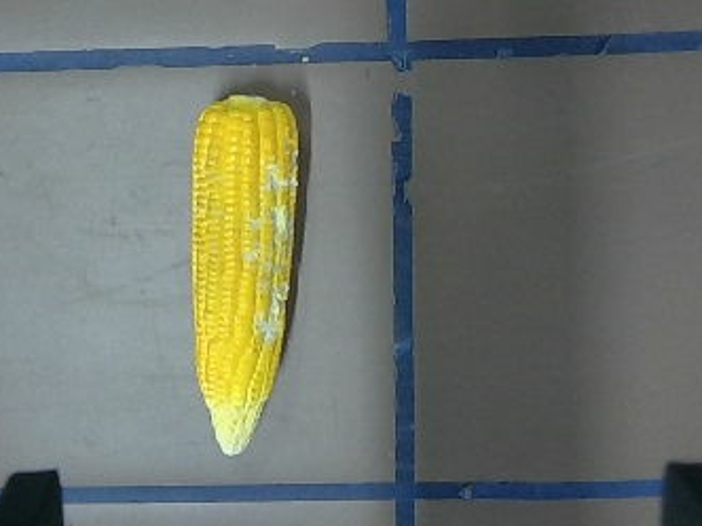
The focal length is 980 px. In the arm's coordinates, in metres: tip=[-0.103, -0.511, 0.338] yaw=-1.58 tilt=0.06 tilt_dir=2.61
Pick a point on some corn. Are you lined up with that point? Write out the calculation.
Corn: at (246, 134)
Going straight down, the gripper lands at: (322, 146)
Offset right in the picture ≈ -0.036 m
Offset up in the picture ≈ 0.013 m
Picture right, in the arm's axes = (cos(yaw), sin(yaw)) = (cos(-1.58), sin(-1.58)) = (-0.009, -1.000)
Picture up, in the arm's axes = (-sin(yaw), cos(yaw)) = (1.000, -0.009)
Move = offset right * picture right + offset up * picture up = -0.036 * (-0.009, -1.000) + 0.013 * (1.000, -0.009) = (0.013, 0.036) m
Goal = tip + move = (-0.103, -0.511) + (0.013, 0.036) = (-0.090, -0.475) m
Distance to move = sqrt(0.013^2 + 0.036^2) = 0.038 m
Lined up (within 0.02 m)? 0.038 >= 0.02, so no
